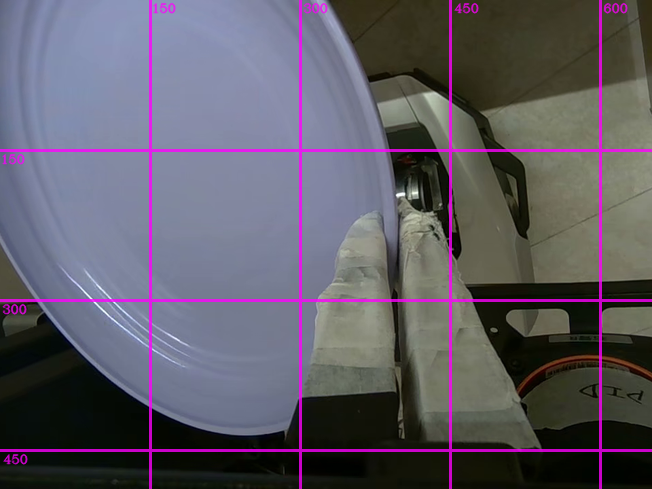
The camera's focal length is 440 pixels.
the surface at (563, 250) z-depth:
1.058 meters
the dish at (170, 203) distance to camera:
0.187 meters
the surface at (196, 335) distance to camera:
0.202 meters
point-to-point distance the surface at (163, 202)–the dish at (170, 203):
0.004 meters
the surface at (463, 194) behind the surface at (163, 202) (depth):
0.679 meters
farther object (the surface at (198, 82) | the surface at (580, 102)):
The surface at (580, 102)
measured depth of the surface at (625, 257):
1.007 meters
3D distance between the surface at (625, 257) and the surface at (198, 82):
1.141 meters
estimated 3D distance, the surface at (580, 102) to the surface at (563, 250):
0.355 meters
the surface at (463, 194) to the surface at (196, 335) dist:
0.758 meters
